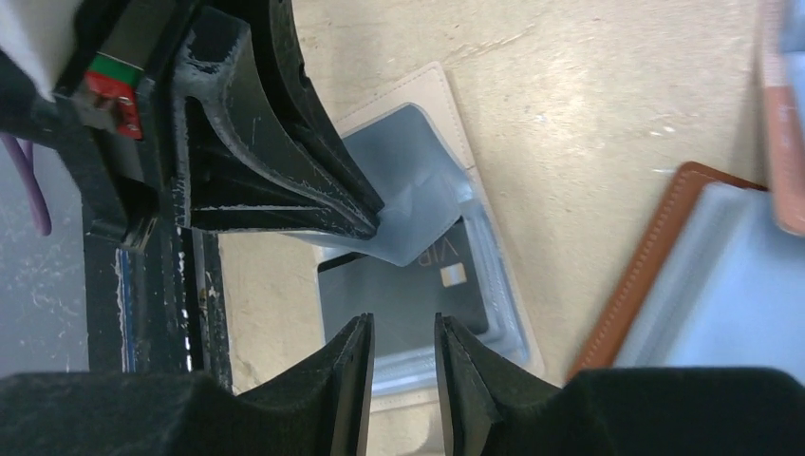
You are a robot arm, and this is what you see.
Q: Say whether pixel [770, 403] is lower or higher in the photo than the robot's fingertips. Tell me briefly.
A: In the photo, pixel [770, 403] appears lower than the robot's fingertips.
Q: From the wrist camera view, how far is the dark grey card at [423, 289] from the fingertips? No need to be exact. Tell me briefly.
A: Roughly 4 centimetres.
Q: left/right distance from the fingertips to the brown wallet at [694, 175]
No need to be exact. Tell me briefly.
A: That's 11 centimetres to the right.
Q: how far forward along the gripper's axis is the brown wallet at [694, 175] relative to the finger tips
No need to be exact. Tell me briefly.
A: Something like 4 centimetres.
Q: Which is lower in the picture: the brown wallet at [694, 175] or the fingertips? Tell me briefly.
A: In the picture, the fingertips appear lower than the brown wallet at [694, 175].
